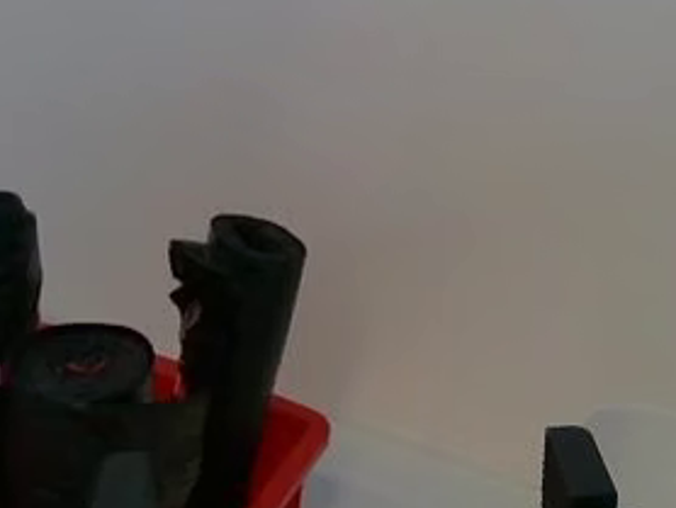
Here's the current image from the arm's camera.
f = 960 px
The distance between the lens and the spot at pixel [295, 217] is 0.532 m.
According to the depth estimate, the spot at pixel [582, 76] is 0.439 m from the camera.
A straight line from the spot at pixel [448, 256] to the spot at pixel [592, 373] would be 0.093 m long.
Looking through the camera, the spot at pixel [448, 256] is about 0.502 m away.
